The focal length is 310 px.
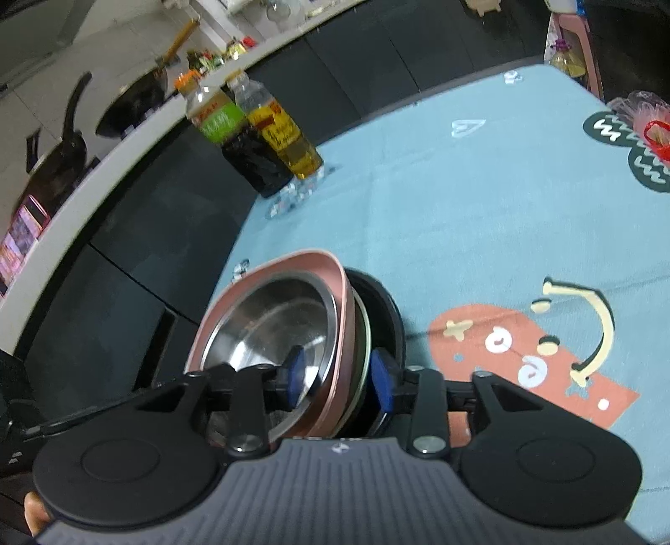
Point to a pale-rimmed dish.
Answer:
(365, 336)

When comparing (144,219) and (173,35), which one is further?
(173,35)

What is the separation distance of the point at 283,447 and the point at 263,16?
236.4 centimetres

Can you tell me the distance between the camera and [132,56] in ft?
3.175

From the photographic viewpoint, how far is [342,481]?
0.152 feet

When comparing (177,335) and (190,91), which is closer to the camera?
(190,91)

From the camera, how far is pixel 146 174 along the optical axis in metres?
0.484

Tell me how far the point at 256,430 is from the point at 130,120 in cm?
105.4

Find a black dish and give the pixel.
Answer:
[390,310]

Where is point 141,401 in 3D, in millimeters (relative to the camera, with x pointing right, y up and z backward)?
(-52, -33, -67)

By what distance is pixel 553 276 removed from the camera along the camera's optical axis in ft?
0.586

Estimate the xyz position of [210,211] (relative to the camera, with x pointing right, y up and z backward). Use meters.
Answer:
(-0.270, 0.141, -0.613)

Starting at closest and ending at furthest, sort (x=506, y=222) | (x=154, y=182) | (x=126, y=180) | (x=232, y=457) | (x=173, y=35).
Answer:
(x=232, y=457), (x=506, y=222), (x=126, y=180), (x=154, y=182), (x=173, y=35)

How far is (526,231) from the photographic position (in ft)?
0.693

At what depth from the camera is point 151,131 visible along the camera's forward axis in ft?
1.578

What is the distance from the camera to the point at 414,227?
286 mm

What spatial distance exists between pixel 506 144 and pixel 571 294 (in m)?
0.196

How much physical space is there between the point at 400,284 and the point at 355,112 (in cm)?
162.6

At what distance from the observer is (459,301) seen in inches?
8.43
